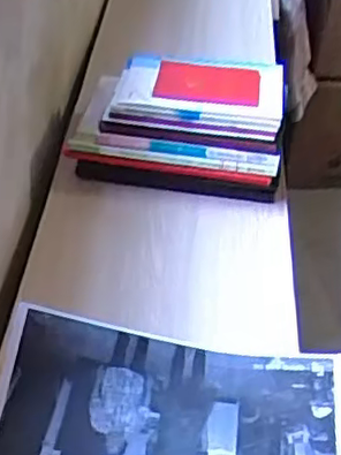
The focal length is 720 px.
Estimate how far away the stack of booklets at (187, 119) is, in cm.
90.8
